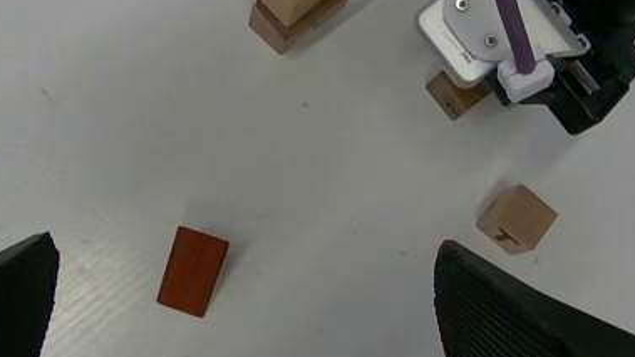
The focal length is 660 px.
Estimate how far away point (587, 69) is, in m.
0.316
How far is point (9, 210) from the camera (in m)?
0.389
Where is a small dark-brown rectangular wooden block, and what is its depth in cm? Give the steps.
Pixel: (196, 258)
Edge pixels: (167, 264), (217, 280)
Span in pixels = sqrt((217 - 167)^2 + (280 - 264)^2) = 52 px
Physical span ≈ 2.9 cm
Depth = focal length * physical span / span in pixels = 660 * 2.9 / 52 = 36.8 cm
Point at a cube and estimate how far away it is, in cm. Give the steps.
Pixel: (516, 218)
Edge pixels: (499, 243), (536, 196)
Span in pixels = sqrt((536 - 499)^2 + (243 - 196)^2) = 60 px
Physical span ≈ 3.7 cm
Depth = focal length * physical span / span in pixels = 660 * 3.7 / 60 = 40.7 cm
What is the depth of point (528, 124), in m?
0.441
